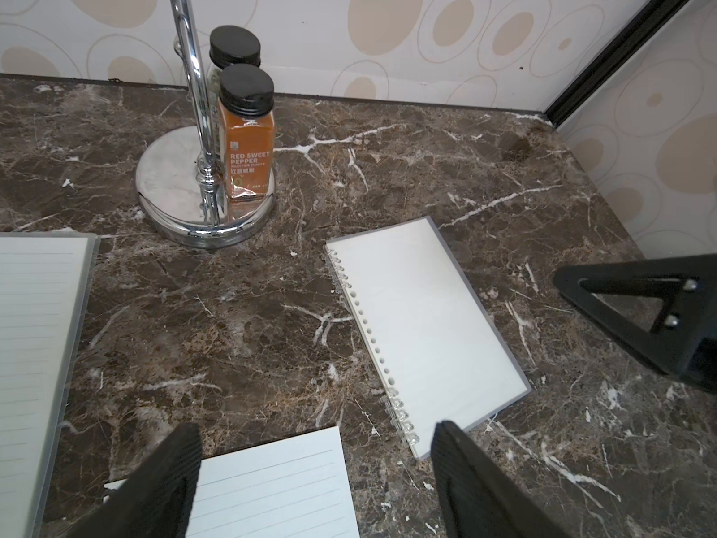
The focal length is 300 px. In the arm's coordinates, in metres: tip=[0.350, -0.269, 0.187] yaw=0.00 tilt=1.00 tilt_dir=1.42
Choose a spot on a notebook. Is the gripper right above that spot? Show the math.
Notebook: pixel (450, 372)
Where the gripper would land: (264, 445)
Error right in the picture ~ 0.178 m
Error up in the picture ~ 0.060 m
Picture right, in the arm's axes = (cos(yaw), sin(yaw)) = (cos(0.00), sin(0.00)) = (1.000, 0.000)
Picture up, in the arm's axes = (-sin(yaw), cos(yaw)) = (0.000, 1.000)
Move = error right * picture right + error up * picture up = 0.178 * (1.000, 0.000) + 0.060 * (0.000, 1.000) = (0.178, 0.060) m
New position = tip + move = (0.350, -0.269) + (0.178, 0.060) = (0.528, -0.209) m
Distance to move = sqrt(0.178**2 + 0.060**2) = 0.188 m
Lined up (within 0.02 m)? 0.188 >= 0.02, so no
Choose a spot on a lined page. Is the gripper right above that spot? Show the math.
Lined page: pixel (271, 490)
Where the gripper would land: (264, 445)
Error right in the picture ~ 0.007 m
Error up in the picture ~ -0.028 m
Picture right, in the arm's axes = (cos(yaw), sin(yaw)) = (cos(0.00), sin(0.00)) = (1.000, 0.000)
Picture up, in the arm's axes = (-sin(yaw), cos(yaw)) = (0.000, 1.000)
Move = error right * picture right + error up * picture up = 0.007 * (1.000, 0.000) + (-0.028) * (0.000, 1.000) = (0.007, -0.028) m
New position = tip + move = (0.350, -0.269) + (0.007, -0.028) = (0.357, -0.297) m
Distance to move = sqrt(0.007**2 + (-0.028)**2) = 0.029 m
Lined up (within 0.02 m)? 0.029 >= 0.02, so no
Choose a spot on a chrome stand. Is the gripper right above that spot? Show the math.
Chrome stand: pixel (179, 180)
Where the gripper would land: (264, 445)
Error right in the picture ~ -0.107 m
Error up in the picture ~ 0.223 m
Picture right, in the arm's axes = (cos(yaw), sin(yaw)) = (cos(0.00), sin(0.00)) = (1.000, 0.000)
Picture up, in the arm's axes = (-sin(yaw), cos(yaw)) = (0.000, 1.000)
Move = error right * picture right + error up * picture up = -0.107 * (1.000, 0.000) + 0.223 * (0.000, 1.000) = (-0.107, 0.223) m
New position = tip + move = (0.350, -0.269) + (-0.107, 0.223) = (0.243, -0.046) m
Distance to move = sqrt((-0.107)**2 + 0.223**2) = 0.247 m
Lined up (within 0.02 m)? 0.247 >= 0.02, so no
